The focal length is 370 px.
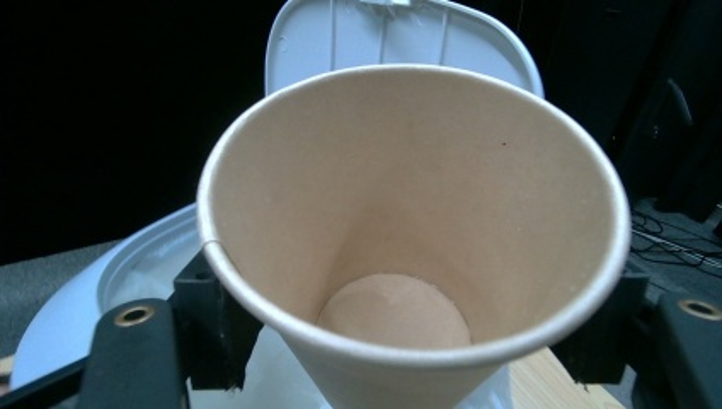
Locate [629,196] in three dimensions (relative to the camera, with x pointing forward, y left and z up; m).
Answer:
(1.676, -1.226, 0.033)

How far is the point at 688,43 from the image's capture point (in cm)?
115.2

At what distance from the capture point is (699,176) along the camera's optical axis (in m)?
1.68

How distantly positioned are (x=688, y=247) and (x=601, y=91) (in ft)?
2.84

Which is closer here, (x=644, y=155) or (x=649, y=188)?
(x=644, y=155)

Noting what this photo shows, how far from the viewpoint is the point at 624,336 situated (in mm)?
70

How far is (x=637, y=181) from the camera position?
5.262 feet

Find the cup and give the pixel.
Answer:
(412, 230)

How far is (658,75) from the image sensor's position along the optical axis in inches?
47.22

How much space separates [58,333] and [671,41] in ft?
5.17

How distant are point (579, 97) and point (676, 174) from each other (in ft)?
2.71

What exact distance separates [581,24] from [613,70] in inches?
7.53

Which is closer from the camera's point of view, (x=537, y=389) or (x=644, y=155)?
(x=537, y=389)

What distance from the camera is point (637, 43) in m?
1.18

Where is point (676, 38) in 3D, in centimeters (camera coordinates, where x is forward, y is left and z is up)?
(113.0, -97.2, 50.9)

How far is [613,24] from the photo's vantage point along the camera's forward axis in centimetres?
119.5

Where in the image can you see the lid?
[401, 38]

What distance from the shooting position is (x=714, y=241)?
5.363ft

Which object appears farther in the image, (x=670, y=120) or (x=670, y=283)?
(x=670, y=283)
